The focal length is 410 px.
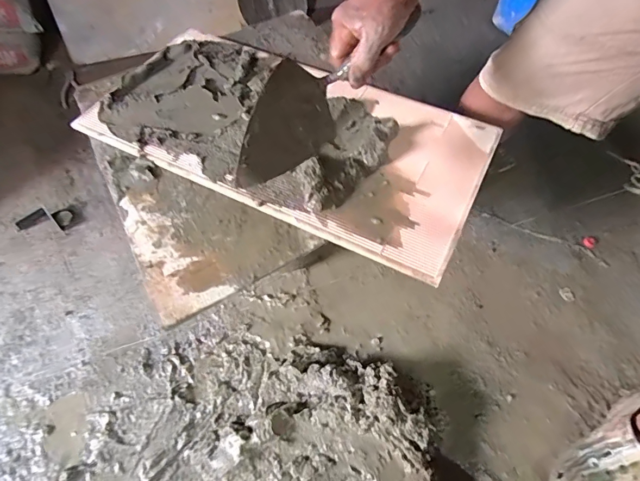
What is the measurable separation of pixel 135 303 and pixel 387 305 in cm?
53.2

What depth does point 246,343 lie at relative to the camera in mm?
818

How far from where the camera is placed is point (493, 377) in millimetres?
779

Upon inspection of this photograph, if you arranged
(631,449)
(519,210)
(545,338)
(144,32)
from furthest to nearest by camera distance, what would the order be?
(144,32)
(519,210)
(545,338)
(631,449)

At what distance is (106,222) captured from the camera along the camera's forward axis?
101.1 centimetres

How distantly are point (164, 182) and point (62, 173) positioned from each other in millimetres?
648

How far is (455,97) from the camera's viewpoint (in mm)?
1378

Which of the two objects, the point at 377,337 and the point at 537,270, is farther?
the point at 537,270

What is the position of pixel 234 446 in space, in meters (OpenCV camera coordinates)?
(-0.138, 0.333, 0.671)

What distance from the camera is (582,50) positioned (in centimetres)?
51.9

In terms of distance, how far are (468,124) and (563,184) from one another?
1.922 feet

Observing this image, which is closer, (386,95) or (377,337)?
(386,95)

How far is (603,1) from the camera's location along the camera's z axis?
458 mm

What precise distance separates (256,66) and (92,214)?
58.5 cm

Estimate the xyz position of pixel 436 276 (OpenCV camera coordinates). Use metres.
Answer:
(0.140, 0.043, 0.500)

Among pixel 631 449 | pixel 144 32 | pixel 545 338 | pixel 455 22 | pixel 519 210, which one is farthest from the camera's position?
pixel 455 22

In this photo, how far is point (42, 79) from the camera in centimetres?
134.8

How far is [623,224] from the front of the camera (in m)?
0.970

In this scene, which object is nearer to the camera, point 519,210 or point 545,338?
point 545,338

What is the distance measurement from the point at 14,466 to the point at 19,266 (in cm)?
42.9

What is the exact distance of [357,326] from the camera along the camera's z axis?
0.836 m

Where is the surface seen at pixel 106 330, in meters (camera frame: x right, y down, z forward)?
(-0.434, 0.183, 0.845)

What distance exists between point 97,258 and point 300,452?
0.623 meters
